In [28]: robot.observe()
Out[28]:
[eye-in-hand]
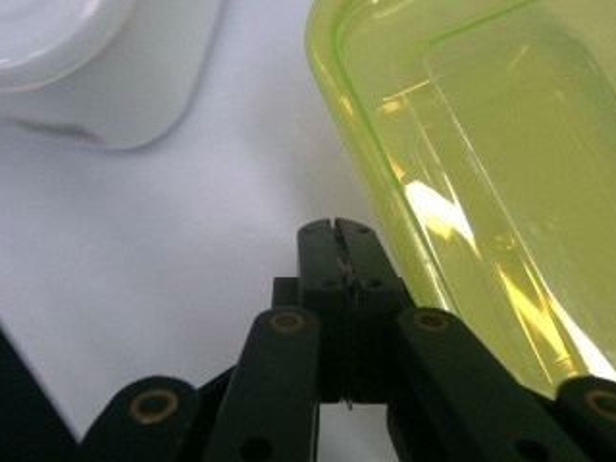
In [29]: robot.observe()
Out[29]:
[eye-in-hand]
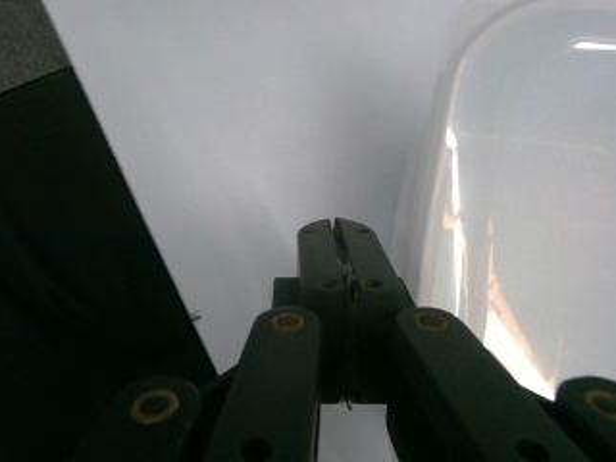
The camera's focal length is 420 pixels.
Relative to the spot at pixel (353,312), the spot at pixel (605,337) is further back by 7cm.
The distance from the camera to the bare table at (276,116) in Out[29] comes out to 16cm.
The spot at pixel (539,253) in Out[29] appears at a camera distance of 15cm.
